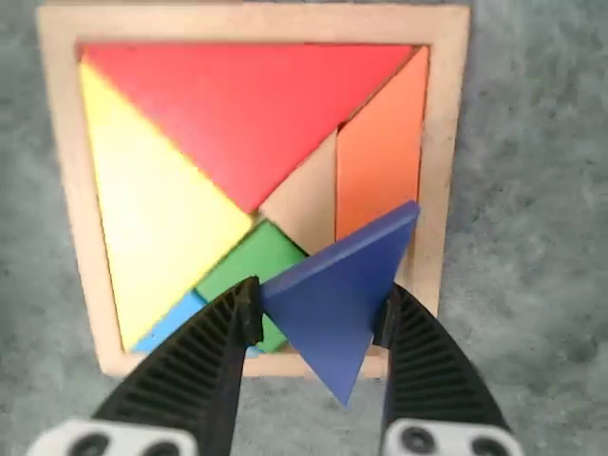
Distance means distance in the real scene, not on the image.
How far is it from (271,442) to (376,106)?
0.459ft

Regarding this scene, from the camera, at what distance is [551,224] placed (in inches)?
5.87

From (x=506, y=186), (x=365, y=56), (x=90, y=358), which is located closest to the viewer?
(x=365, y=56)

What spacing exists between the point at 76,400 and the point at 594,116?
0.215 m

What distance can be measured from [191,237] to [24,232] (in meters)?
0.062

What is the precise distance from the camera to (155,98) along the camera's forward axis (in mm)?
131

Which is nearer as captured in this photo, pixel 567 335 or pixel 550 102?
pixel 550 102

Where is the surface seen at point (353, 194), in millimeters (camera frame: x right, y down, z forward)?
(17, -9, 137)

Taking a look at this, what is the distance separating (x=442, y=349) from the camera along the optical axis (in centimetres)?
9.8

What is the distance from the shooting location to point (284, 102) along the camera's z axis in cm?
12.9

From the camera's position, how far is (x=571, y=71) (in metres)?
0.133

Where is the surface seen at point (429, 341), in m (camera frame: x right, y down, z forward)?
(0.030, 0.028, 0.100)

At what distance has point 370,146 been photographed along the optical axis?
0.434 feet

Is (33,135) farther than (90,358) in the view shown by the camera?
No

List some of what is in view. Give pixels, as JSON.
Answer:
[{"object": "dark blue triangle", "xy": [348, 272]}]

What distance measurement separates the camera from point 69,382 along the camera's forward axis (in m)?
0.172

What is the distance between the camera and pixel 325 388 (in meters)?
0.171

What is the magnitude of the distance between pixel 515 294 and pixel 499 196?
0.038m
